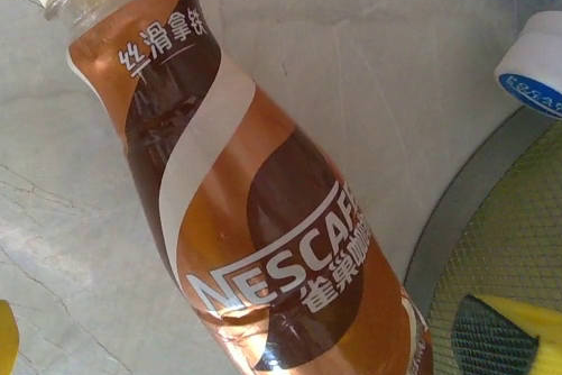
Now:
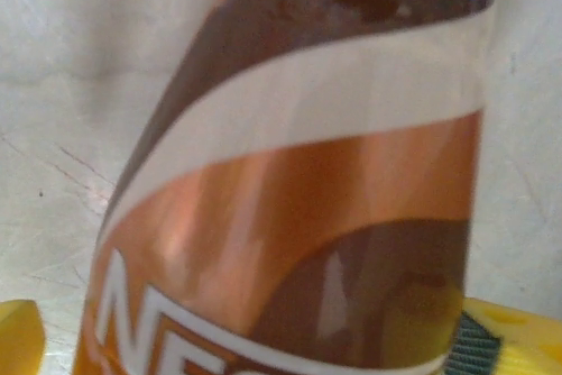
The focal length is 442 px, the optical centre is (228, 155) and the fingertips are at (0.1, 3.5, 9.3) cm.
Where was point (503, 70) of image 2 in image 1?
[280, 75]
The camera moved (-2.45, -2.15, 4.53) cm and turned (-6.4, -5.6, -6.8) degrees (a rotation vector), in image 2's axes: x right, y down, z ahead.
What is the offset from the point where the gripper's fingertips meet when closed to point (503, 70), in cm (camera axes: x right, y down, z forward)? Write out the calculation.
Match in image 1: (280, 75)
Lens distortion: small
With the camera's turn undone = (280, 75) rotated by (6.4, 5.6, 6.8) degrees = (339, 31)
Shift in x = 339 - 503 = -164 px
Pixels from centre = 339 - 228 = 111 px
Depth = (focal length * move right - pixels from centre * move ahead) / shift = (442 * (-2.45) - 111 * 4.53) / (-164) = (-1082.9 - 502.83) / (-164) = -1585.73 / (-164) = 9.7 cm
Right of the camera = (x - centre x) * depth / focal length = (503 - 228) * 9.7 / 442 = 6.0 cm
Down from the camera = (y - centre y) * depth / focal length = (70 - 155) * 9.7 / 442 = -1.9 cm
From the fingertips = (right, down, depth) - fingertips = (6.0, -1.9, 9.7) - (0.1, 3.5, 9.3) = (5.9, -5.4, 0.4) cm
Between the fingers? no
